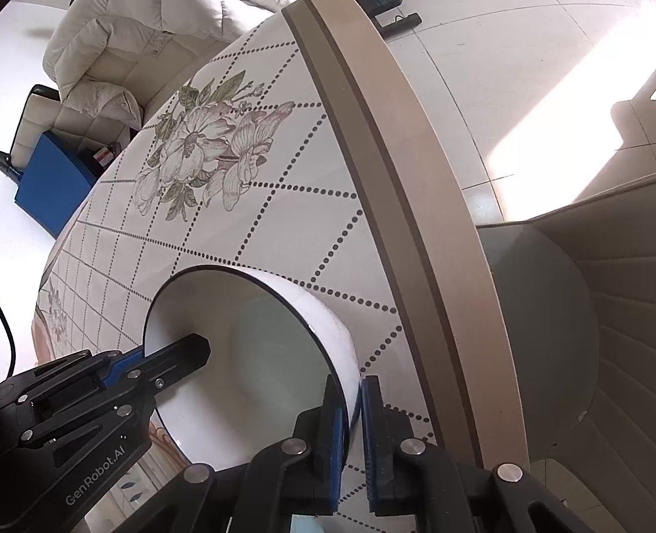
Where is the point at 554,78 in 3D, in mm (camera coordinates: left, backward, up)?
(-607, -600, 559)

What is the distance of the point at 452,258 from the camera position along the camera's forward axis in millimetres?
143

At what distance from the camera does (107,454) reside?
0.232ft

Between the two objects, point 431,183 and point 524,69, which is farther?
point 524,69

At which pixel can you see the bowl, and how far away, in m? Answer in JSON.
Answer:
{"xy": [250, 366], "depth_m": 0.163}

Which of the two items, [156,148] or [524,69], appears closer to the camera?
[156,148]

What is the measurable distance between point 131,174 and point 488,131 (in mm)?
800

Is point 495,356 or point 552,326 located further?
point 552,326

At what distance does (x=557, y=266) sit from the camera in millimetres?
326

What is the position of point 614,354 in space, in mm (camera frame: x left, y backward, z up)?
(-350, -257, -94)

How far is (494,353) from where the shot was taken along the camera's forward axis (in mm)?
134

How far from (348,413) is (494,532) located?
0.062m

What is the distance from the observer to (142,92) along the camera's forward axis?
656 mm

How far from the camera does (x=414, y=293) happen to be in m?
0.152

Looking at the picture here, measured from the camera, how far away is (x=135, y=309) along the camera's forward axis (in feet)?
0.878

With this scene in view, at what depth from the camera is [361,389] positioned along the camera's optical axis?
4.47 inches

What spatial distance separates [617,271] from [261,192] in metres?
0.336

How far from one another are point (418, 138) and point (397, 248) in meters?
0.058
